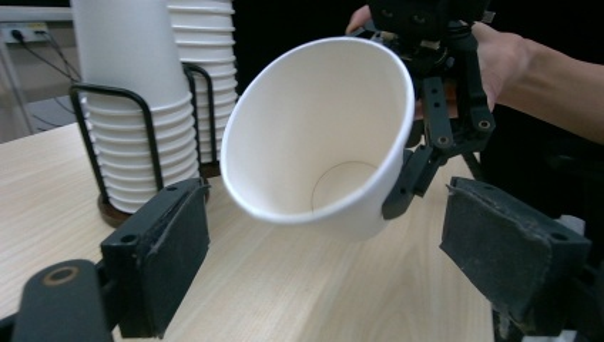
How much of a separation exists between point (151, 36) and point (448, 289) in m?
0.307

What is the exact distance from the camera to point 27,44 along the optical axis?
1.374m

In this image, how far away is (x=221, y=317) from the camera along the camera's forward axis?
21.6 centimetres

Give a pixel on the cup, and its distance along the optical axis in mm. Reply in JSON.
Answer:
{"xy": [321, 134], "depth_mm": 181}

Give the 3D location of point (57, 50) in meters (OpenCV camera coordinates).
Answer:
(-1.172, -0.581, 1.472)

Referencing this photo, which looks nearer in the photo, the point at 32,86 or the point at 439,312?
the point at 439,312

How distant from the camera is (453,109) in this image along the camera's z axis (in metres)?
0.184

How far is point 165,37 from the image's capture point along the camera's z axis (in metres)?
0.247

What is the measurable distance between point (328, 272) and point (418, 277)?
0.249 feet

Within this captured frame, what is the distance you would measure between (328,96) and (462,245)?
0.105m

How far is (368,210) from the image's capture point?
134mm

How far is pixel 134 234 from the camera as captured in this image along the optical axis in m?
0.066

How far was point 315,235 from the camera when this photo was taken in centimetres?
29.5

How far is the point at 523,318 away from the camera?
2.56 inches

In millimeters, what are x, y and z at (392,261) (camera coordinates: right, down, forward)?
(80, 79, 272)

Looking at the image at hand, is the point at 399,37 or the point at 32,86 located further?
the point at 32,86

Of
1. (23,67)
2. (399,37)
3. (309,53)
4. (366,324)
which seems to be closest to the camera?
(309,53)

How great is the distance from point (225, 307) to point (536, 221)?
0.682 feet
